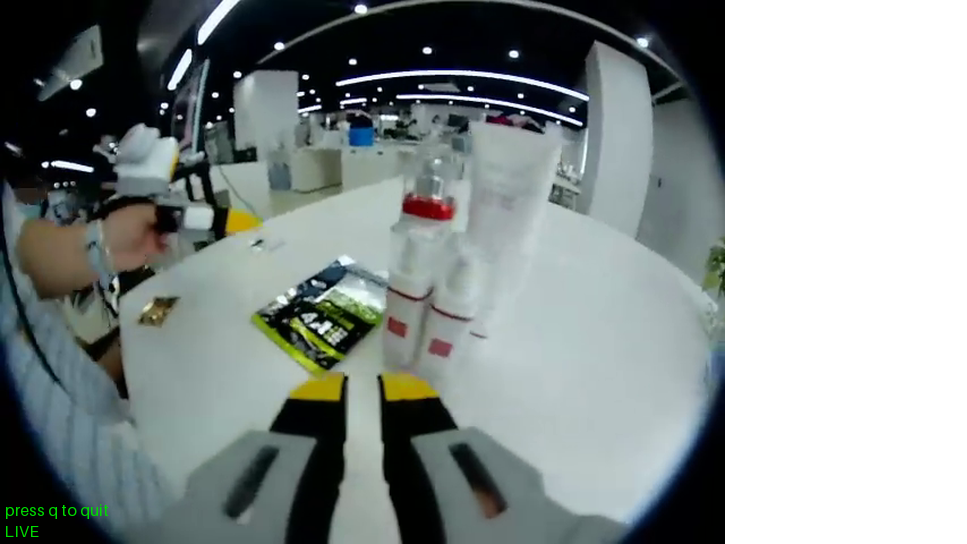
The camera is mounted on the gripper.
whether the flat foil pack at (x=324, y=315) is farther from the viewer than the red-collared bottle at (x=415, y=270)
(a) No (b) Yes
b
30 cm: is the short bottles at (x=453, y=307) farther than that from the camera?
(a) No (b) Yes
a
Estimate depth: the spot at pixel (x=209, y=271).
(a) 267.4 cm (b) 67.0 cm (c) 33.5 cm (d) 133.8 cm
c
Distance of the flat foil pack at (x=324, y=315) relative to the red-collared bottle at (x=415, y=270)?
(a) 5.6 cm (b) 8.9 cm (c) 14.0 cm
c
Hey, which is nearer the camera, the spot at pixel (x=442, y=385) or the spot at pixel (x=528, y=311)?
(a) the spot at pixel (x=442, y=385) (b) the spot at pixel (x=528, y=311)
a
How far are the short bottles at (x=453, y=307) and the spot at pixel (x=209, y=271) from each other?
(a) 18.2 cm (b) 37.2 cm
b
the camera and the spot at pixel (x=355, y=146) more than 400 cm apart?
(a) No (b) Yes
a
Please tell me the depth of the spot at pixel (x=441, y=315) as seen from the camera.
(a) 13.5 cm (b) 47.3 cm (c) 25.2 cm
a
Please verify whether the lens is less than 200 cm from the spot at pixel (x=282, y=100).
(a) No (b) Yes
a
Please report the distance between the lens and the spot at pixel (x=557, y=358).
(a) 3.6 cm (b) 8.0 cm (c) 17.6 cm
c
